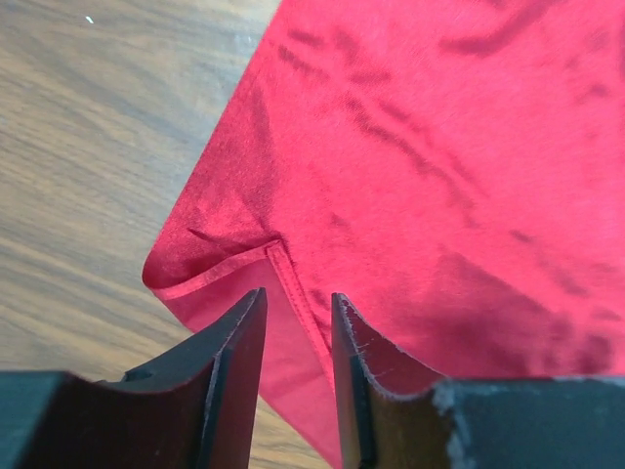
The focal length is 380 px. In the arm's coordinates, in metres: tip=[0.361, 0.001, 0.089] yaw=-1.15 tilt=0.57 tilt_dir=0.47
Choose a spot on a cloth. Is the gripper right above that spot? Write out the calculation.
Cloth: pixel (415, 156)
Going straight down, the gripper lands at: (307, 245)
Offset right in the image ≈ 0.058 m
Offset up in the image ≈ 0.051 m
Image right, in the arm's axes = (cos(yaw), sin(yaw)) = (cos(-1.15), sin(-1.15)) = (0.408, -0.913)
Image up, in the arm's axes = (-sin(yaw), cos(yaw)) = (0.913, 0.408)
Move = offset right * image right + offset up * image up = 0.058 * (0.408, -0.913) + 0.051 * (0.913, 0.408) = (0.070, -0.032) m
New position = tip + move = (0.361, 0.001) + (0.070, -0.032) = (0.431, -0.031) m
Length of the move = sqrt(0.070^2 + (-0.032)^2) = 0.077 m
Lined up (within 0.02 m)? 0.077 >= 0.02, so no
